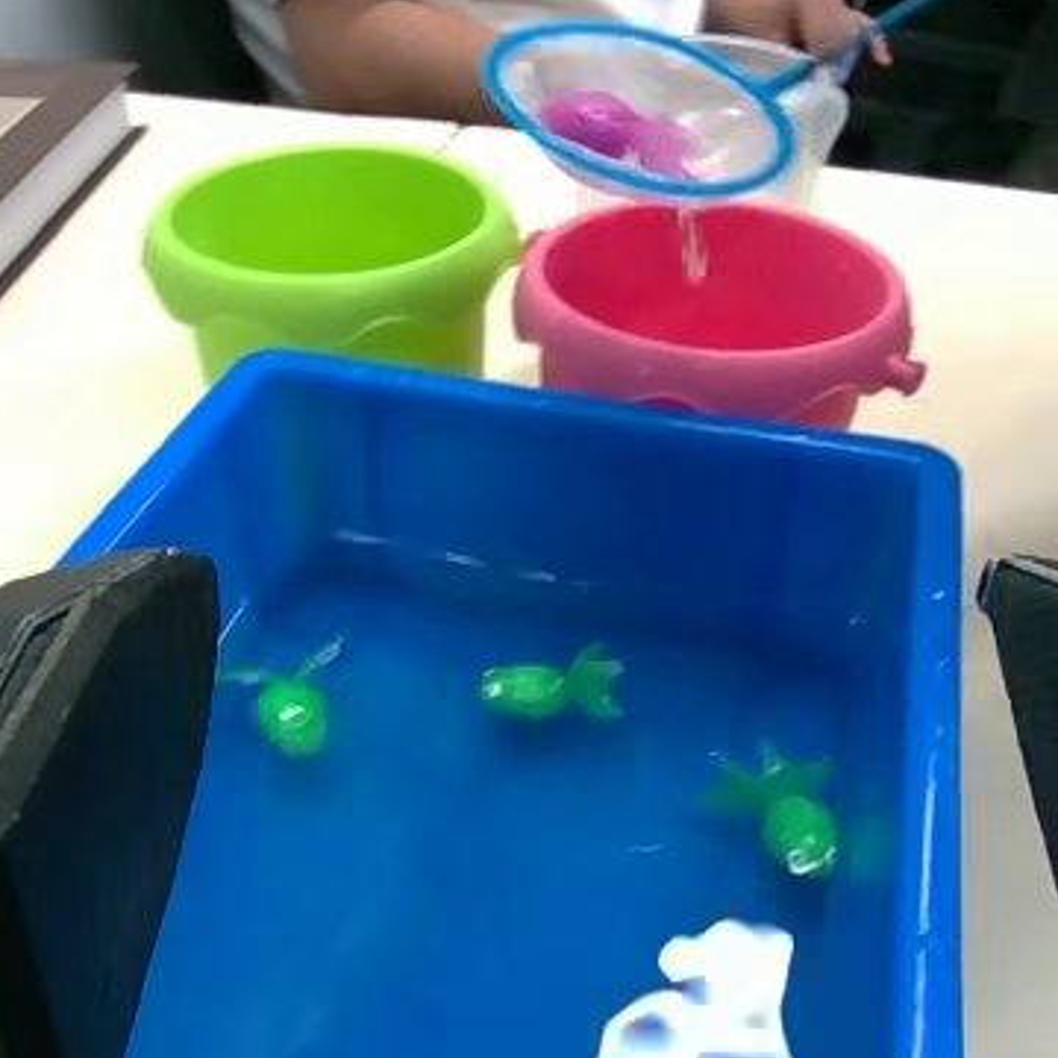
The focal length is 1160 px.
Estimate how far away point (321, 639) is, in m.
0.34
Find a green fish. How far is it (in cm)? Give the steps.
Pixel: (530, 695)
Opposite edges: (483, 681), (609, 681)
Size in pixels = 609 - 483 = 126 px
Actual size ~ 3.5 cm
Depth = focal length * actual size / size in pixels = 1160 * 3.5 / 126 = 32.2 cm
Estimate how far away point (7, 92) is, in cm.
61.9
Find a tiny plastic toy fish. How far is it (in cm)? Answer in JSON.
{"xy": [289, 712], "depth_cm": 30.3}
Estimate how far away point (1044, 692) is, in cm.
9.3
